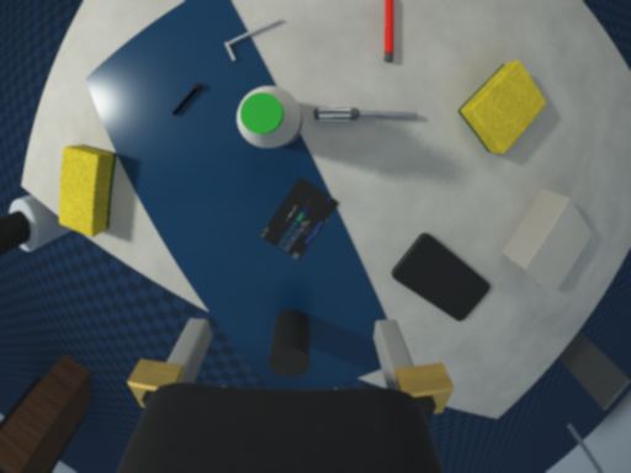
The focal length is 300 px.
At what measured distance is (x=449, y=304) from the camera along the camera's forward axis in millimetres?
376

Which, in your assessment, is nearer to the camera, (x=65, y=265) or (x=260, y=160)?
(x=260, y=160)

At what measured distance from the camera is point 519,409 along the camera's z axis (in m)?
1.487

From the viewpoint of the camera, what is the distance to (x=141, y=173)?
0.318 metres

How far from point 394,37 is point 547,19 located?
10.34 inches

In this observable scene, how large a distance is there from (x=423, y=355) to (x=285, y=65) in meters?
0.442

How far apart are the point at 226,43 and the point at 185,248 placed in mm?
251

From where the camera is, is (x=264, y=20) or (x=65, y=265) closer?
(x=264, y=20)

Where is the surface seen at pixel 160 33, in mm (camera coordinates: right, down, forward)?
(-186, -243, 263)

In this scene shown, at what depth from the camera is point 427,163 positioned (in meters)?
0.323

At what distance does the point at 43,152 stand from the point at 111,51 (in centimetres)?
18.8

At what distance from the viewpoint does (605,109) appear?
0.940ft

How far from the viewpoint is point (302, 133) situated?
31.1 centimetres

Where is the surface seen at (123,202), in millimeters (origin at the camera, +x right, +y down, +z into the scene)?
(-251, -44, 330)

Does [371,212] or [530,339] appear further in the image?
[530,339]

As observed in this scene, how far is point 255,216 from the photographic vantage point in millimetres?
339

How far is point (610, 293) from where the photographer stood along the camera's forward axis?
120.7 centimetres
